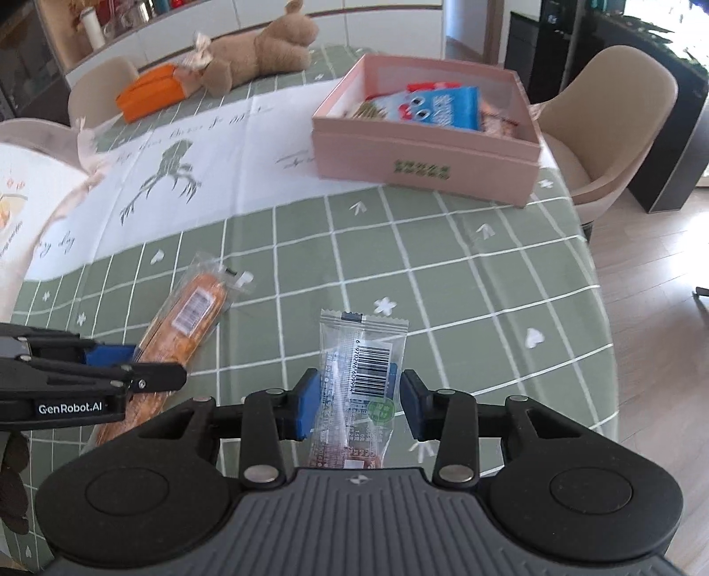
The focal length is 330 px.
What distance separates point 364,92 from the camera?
1.245 ft

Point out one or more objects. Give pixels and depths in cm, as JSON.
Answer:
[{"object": "blue snack bag", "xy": [443, 106], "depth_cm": 26.7}, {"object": "open pink box", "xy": [421, 150], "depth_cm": 25.2}, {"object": "beige chair", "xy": [607, 110], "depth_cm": 62.9}, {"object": "brown plush toy", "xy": [262, 58], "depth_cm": 45.0}, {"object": "barcode", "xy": [361, 354], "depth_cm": 13.6}, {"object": "orange pouch", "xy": [150, 90], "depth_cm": 44.8}]

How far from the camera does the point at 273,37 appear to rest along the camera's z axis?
436 millimetres

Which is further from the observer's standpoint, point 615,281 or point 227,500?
point 615,281

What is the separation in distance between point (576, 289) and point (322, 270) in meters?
0.20

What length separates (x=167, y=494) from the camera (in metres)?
0.04

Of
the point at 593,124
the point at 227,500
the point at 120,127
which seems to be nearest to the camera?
the point at 227,500

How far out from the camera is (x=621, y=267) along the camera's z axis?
3.732 feet

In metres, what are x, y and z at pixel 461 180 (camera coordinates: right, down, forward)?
(0.091, -0.103, 0.268)

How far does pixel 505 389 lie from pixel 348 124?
0.23m

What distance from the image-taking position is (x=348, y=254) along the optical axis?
256 mm

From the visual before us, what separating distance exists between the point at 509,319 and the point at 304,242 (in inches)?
6.67

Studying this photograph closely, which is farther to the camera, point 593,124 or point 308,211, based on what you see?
point 593,124

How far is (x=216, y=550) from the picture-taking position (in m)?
0.04

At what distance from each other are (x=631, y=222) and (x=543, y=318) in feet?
5.67

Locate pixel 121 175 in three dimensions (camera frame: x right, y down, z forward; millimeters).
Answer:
(-352, -184, 376)

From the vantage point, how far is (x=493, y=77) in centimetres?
32.3

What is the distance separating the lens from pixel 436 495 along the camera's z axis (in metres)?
0.05
